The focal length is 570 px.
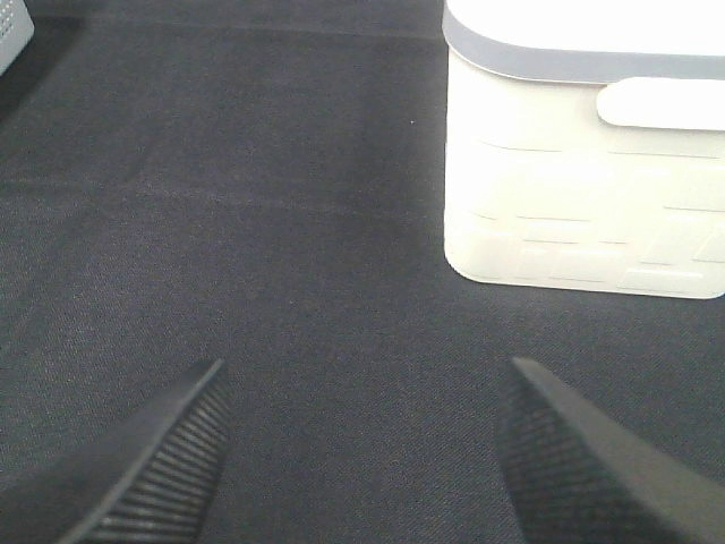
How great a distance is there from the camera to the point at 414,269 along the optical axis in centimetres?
45.6

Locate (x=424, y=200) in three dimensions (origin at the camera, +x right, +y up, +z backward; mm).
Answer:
(55, 46, -504)

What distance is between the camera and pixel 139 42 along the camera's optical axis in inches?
26.29

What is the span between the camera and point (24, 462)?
0.36m

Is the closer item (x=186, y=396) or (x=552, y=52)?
(x=186, y=396)

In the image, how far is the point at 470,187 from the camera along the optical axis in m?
0.36

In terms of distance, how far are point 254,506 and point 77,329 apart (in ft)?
0.64

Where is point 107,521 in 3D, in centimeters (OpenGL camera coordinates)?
(-3.1, -3.3, -7.0)

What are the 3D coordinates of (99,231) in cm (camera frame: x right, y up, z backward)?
(-22.4, 1.7, -48.5)

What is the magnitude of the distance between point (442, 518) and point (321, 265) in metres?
0.21

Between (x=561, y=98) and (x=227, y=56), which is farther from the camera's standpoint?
(x=227, y=56)

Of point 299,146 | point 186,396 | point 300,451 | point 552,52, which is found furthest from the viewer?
point 299,146

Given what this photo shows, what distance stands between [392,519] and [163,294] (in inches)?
9.42

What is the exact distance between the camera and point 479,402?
1.254ft

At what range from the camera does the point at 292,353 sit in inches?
16.16

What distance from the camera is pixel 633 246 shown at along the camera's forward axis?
0.38 m

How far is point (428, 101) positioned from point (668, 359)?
333 mm

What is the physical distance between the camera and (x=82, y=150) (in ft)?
1.80

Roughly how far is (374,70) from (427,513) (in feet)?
1.50

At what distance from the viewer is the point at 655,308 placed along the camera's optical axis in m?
0.43

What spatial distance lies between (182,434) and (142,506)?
0.60 inches

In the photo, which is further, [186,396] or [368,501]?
[368,501]

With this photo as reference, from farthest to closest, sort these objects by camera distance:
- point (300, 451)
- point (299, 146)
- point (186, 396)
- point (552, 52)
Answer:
point (299, 146) → point (300, 451) → point (552, 52) → point (186, 396)
